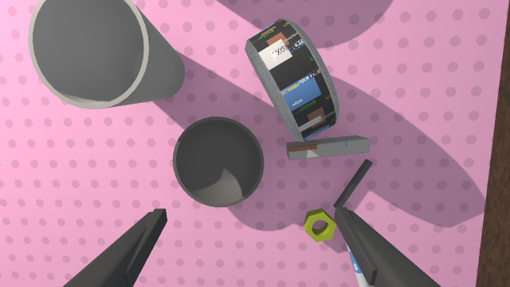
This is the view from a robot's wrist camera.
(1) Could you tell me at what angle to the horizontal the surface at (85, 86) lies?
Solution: Around 82 degrees
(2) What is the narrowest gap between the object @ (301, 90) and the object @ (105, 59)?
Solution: Around 0.06 m
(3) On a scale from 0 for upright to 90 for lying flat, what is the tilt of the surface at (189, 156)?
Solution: Around 38 degrees
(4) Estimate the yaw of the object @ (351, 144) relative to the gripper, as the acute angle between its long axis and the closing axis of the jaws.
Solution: Around 7 degrees
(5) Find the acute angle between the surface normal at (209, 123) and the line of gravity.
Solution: Around 61 degrees
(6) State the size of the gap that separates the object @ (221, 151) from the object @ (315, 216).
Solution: Around 0.06 m
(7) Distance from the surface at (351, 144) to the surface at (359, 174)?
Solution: Around 0.04 m
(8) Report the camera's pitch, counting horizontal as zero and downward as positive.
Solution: Around 82 degrees
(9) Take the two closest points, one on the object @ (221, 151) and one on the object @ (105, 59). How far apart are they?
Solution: Around 0.03 m
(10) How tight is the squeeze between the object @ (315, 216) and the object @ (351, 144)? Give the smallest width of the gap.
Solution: Around 0.06 m
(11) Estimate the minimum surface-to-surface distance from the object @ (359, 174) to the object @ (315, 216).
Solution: Around 0.01 m
